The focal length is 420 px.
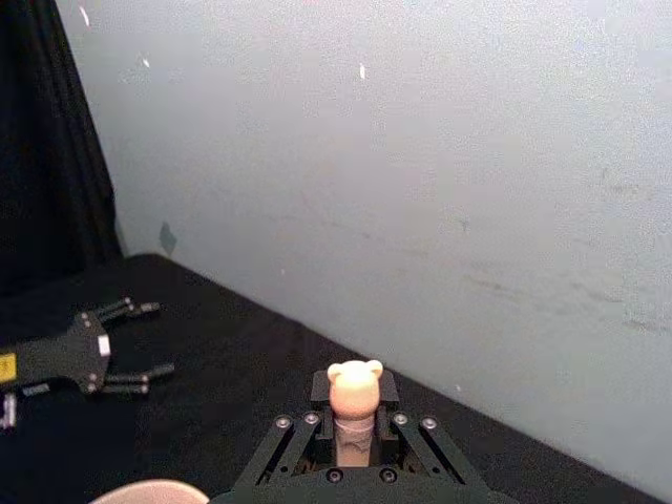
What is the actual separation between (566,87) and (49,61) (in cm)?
91.7

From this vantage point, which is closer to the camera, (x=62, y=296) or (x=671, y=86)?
(x=671, y=86)

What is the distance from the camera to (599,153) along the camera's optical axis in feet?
1.06

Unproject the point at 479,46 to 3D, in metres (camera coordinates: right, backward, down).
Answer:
(0.125, -0.353, -0.177)

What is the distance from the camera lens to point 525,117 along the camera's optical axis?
1.144 feet

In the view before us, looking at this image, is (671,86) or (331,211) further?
(331,211)

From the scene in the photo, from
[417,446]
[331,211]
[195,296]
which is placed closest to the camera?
[417,446]

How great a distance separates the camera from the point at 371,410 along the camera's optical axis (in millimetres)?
138

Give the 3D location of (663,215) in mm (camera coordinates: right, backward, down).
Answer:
(249, -310, -28)

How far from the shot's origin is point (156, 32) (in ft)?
2.06

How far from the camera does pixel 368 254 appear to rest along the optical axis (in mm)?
510

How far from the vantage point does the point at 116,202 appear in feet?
3.08

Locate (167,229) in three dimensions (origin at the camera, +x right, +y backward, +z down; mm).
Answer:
(-331, -822, -46)

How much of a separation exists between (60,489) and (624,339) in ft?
1.76

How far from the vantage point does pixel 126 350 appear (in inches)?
23.23

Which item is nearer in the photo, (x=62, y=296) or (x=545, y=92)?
(x=545, y=92)

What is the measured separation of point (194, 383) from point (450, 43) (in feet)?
1.57

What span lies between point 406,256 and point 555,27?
0.25 meters

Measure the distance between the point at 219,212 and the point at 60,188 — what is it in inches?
17.77

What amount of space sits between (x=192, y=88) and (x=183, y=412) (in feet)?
1.50

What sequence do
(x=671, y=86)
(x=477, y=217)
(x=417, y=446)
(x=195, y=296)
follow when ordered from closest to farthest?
(x=417, y=446)
(x=671, y=86)
(x=477, y=217)
(x=195, y=296)

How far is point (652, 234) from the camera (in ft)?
1.04

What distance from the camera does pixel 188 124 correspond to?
0.66 meters
